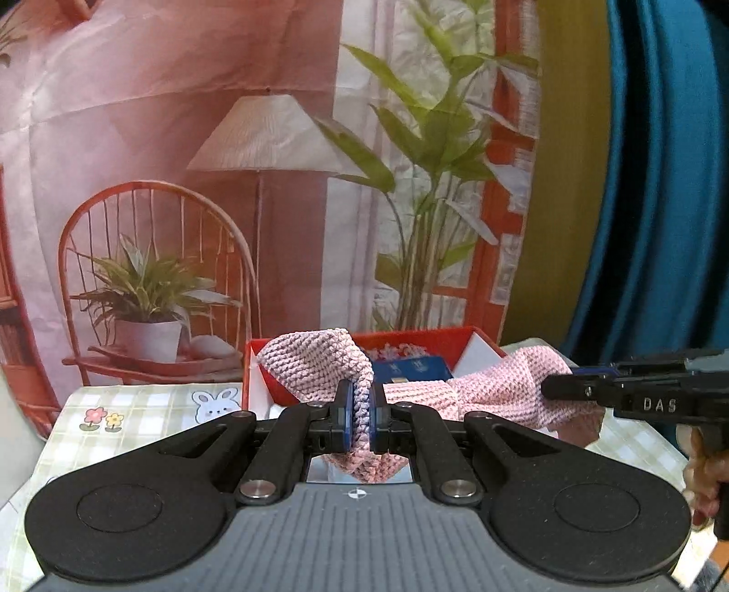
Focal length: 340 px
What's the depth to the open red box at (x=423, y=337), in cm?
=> 43.3 centimetres.
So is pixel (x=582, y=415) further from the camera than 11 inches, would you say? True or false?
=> False.
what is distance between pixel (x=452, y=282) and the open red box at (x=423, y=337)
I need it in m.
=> 0.228 metres.
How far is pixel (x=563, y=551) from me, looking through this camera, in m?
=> 0.038 metres.
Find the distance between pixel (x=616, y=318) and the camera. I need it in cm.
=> 65.6 centimetres.
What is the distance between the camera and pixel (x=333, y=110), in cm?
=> 45.6 centimetres.
